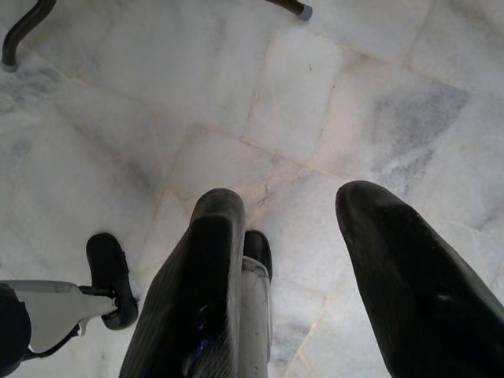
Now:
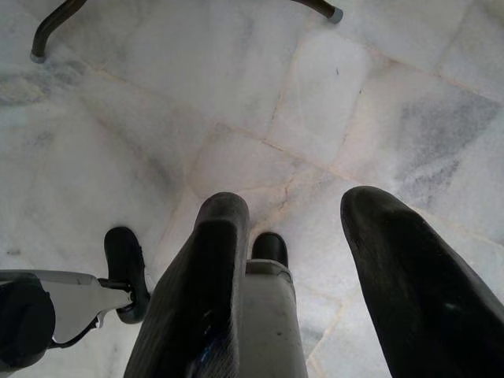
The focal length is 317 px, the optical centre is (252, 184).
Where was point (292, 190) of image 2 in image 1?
[272, 187]
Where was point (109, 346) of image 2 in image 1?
[96, 353]
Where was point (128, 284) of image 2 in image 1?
[112, 290]
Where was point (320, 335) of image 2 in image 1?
[307, 329]
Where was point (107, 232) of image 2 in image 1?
[89, 239]
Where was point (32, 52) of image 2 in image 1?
[3, 61]
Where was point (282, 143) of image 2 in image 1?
[259, 141]
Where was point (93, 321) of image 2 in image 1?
[74, 329]
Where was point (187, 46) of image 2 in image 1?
[161, 49]
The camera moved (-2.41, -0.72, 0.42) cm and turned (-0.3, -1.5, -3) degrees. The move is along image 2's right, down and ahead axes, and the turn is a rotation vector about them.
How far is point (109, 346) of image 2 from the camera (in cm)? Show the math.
Same point in image 1: (96, 353)
Lens distortion: small
Without the rotation = (96, 353) rotated by (0.3, 1.5, 3) degrees = (98, 341)
Parallax in x = 98 - 109 = -11 px
Pixels from centre = 98 - 252 = -154 px
Depth = (focal length * move right - pixels from centre * move ahead) / parallax = (317 * (-2.41) - (-154) * 0.42) / (-11) = (-763.97 - (-64.68)) / (-11) = -699.29 / (-11) = 63.6 cm
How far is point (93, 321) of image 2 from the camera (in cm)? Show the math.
Same point in image 1: (74, 329)
Lens distortion: small
Without the rotation = (74, 329) rotated by (0.3, 1.5, 3) degrees = (78, 316)
Parallax in x = 78 - 93 = -15 px
Pixels from centre = 78 - 252 = -174 px
Depth = (focal length * move right - pixels from centre * move ahead) / parallax = (317 * (-2.41) - (-174) * 0.42) / (-15) = (-763.97 - (-73.08)) / (-15) = -690.89 / (-15) = 46.1 cm
